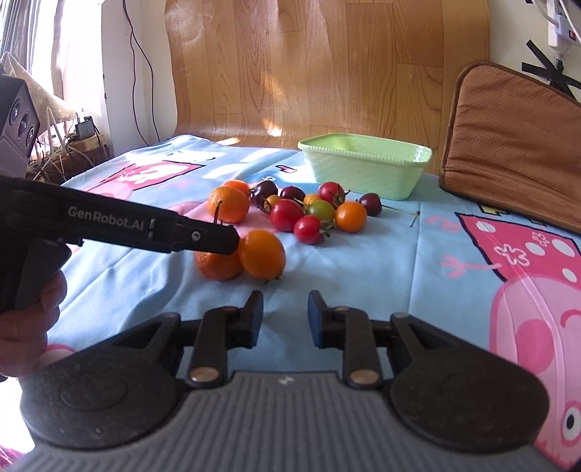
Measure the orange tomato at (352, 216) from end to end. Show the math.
Actual size: about 3.0 cm
Edge pixels: (334, 216), (367, 216)
Apparent size = 367 - 334 = 33 px
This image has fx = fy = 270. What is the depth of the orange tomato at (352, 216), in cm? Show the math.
Depth = focal length * actual size / apparent size = 270 * 3.0 / 33 = 24.5 cm
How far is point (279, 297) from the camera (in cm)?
17.9
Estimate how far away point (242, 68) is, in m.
0.546
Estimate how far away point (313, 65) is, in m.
0.465
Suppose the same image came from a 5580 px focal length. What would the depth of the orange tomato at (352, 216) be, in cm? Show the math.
Depth = focal length * actual size / apparent size = 5580 * 3.0 / 33 = 507.3 cm
